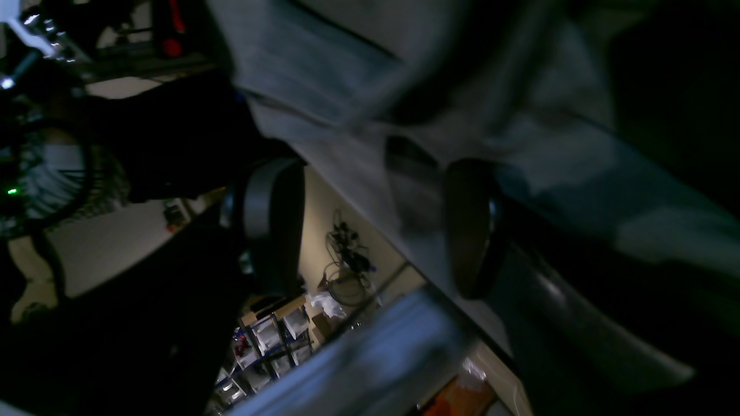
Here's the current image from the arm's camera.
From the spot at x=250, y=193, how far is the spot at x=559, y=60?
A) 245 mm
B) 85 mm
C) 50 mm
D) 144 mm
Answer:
B
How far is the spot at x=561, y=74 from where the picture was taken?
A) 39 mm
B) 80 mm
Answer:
B
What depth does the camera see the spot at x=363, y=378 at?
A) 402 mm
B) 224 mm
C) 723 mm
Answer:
B
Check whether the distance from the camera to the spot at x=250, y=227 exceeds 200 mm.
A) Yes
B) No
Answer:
B
